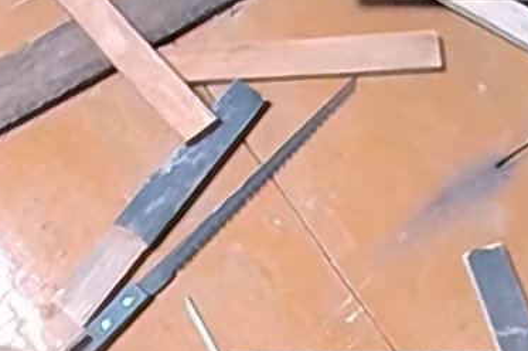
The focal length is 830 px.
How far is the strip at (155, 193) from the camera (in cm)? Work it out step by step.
Edges: (252, 87), (66, 314)
Real span ~ 20.6 cm
Span in the image = sqrt((252 - 66)**2 + (314 - 87)**2) = 293 px
Depth = focal length * real span / span in the image = 830 * 20.6 / 293 = 58.4 cm
